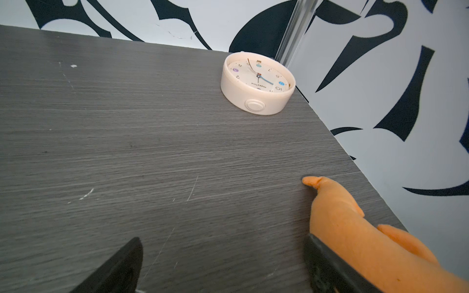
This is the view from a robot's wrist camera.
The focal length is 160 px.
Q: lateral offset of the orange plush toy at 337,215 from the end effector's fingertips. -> Right 8.4 cm
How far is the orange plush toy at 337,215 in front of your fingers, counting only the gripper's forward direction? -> 3.1 cm
